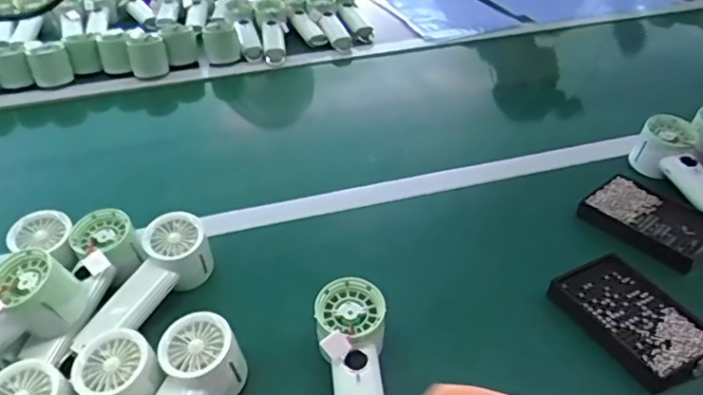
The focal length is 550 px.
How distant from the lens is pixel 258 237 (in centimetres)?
67.1

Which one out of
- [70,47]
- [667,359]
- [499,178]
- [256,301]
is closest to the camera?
[667,359]

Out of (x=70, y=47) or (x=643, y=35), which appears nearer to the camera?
(x=70, y=47)

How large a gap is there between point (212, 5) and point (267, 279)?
0.887m

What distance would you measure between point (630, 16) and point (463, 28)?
0.368 m

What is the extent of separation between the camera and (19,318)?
1.586 feet

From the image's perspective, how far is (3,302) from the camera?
48.3 cm

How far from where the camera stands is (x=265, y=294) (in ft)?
2.161

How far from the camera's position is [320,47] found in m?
1.151

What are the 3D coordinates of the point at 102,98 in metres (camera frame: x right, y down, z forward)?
(-0.487, -0.193, 1.075)

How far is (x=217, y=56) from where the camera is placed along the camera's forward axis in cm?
107.1

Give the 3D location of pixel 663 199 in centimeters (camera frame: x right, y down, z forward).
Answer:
(38.3, 0.3, 68.5)

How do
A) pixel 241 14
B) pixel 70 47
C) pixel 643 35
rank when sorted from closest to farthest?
pixel 70 47 → pixel 241 14 → pixel 643 35

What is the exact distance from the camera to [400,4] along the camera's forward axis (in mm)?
1344

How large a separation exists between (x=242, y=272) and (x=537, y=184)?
403 mm

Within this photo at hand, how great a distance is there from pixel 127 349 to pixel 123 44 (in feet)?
2.397

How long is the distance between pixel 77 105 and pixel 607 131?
165.0 cm

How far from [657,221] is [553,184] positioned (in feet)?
0.443

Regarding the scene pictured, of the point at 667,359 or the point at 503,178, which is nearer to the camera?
the point at 667,359

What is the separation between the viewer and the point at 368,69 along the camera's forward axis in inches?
47.58

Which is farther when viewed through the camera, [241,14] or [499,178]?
[241,14]

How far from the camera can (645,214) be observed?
2.183ft

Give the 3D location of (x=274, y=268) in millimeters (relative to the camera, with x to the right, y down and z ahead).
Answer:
(-94, 86, 666)
